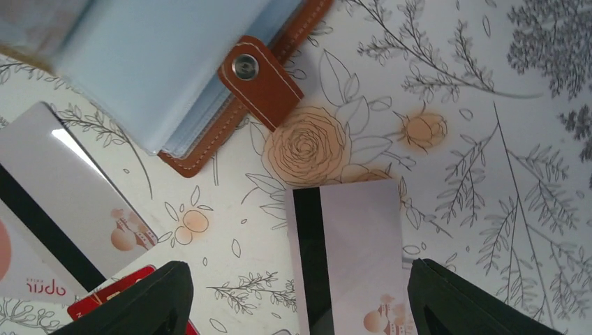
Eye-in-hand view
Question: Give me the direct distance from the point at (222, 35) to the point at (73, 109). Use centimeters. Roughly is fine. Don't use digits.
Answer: Eight centimetres.

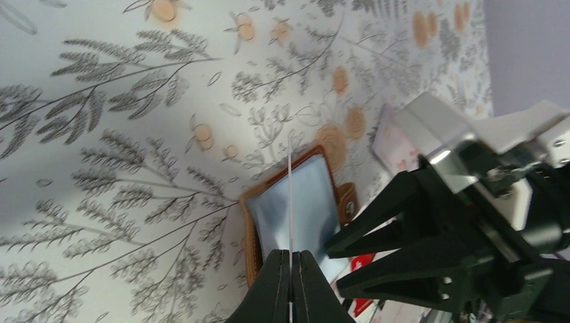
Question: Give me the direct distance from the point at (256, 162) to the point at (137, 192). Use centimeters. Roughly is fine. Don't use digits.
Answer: Seven centimetres.

